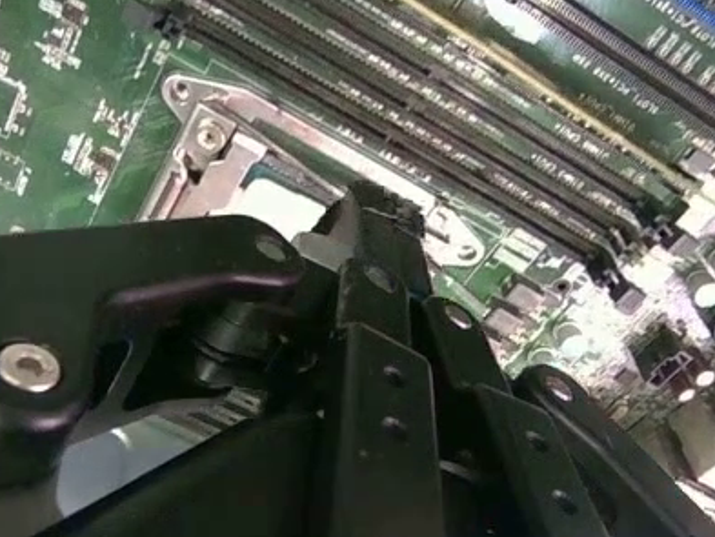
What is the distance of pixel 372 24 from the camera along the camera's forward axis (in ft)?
0.588

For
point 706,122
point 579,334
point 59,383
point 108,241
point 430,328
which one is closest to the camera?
point 59,383

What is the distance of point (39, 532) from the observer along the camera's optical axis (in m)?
0.061

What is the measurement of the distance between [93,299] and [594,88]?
0.496ft

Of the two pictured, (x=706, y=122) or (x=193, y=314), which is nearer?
(x=193, y=314)

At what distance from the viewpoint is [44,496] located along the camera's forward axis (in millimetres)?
69

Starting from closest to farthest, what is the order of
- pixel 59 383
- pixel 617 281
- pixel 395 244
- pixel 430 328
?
1. pixel 59 383
2. pixel 430 328
3. pixel 395 244
4. pixel 617 281

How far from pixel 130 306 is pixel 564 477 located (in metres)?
0.056

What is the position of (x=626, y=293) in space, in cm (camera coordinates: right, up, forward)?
(7.4, -0.7, 20.1)

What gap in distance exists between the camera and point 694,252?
0.708 ft

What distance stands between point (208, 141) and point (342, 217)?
0.209ft

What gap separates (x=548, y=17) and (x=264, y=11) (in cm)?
6.8

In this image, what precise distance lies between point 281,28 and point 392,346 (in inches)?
4.34

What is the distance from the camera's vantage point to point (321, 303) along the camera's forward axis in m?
0.116

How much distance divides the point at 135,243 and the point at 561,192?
0.456 feet

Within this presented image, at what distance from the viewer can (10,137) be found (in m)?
0.199

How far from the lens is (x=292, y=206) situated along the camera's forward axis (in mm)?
201

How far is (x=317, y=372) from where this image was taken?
0.099 m

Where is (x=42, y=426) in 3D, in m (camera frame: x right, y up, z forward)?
(-0.029, -0.015, 0.065)

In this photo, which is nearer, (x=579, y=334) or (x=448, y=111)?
(x=448, y=111)

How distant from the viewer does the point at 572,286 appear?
0.733 feet

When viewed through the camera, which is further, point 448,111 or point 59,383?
point 448,111

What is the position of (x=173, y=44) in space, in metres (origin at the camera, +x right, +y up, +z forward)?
(-0.048, 0.058, 0.185)
